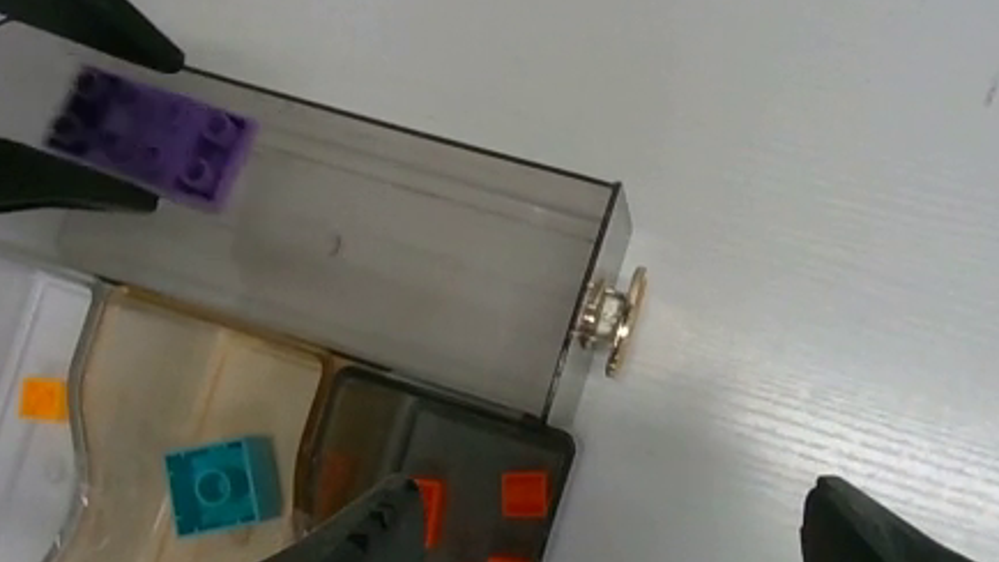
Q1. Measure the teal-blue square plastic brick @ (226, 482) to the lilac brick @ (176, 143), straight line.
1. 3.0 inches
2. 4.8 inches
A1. 2

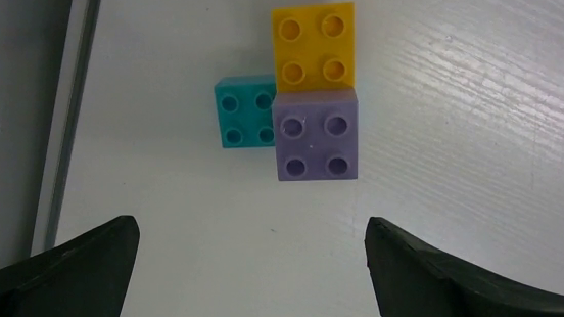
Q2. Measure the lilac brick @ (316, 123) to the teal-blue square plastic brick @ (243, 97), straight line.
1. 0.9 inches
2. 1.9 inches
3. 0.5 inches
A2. 2

